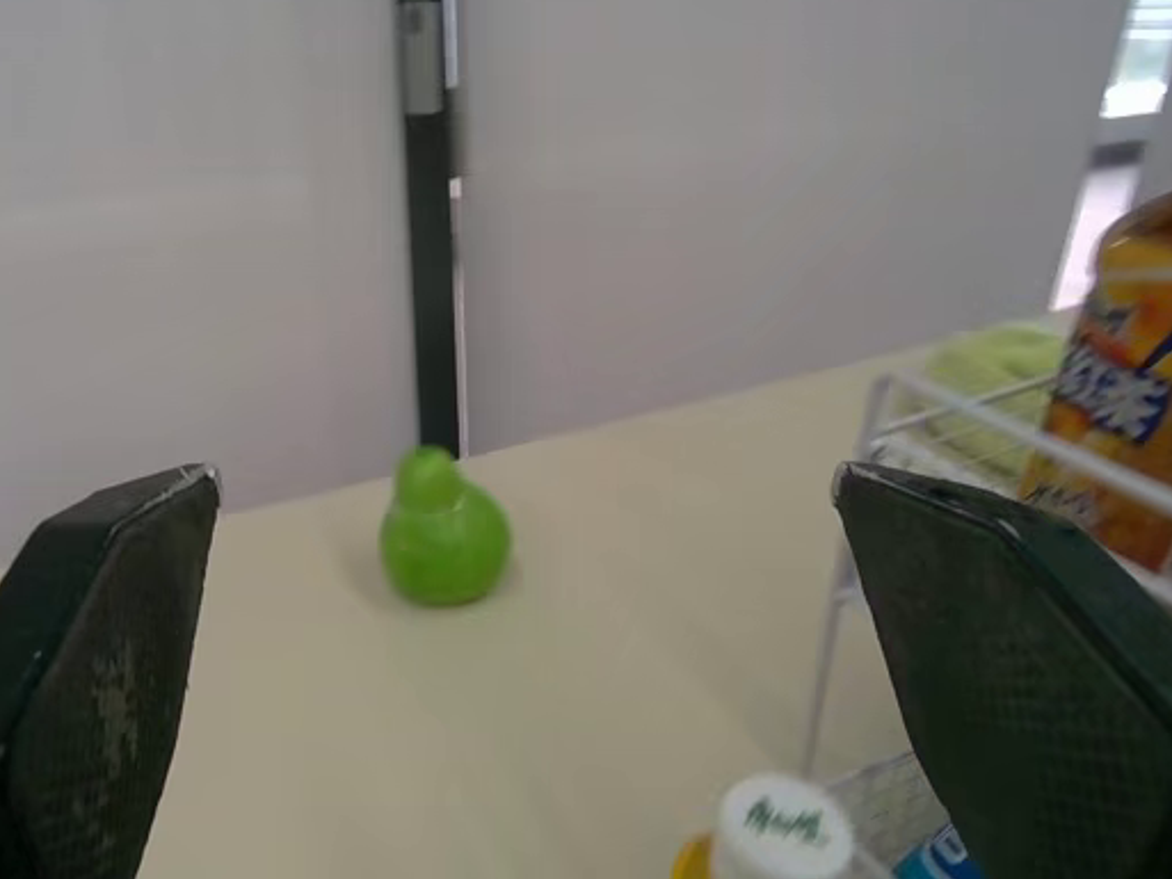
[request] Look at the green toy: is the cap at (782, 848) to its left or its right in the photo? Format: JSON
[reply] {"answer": "right"}
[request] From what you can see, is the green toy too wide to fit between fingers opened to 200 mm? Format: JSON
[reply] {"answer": false}
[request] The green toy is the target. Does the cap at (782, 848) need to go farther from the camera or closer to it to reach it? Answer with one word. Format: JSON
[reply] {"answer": "farther"}
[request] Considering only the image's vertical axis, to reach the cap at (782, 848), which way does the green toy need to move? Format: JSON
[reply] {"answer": "down"}
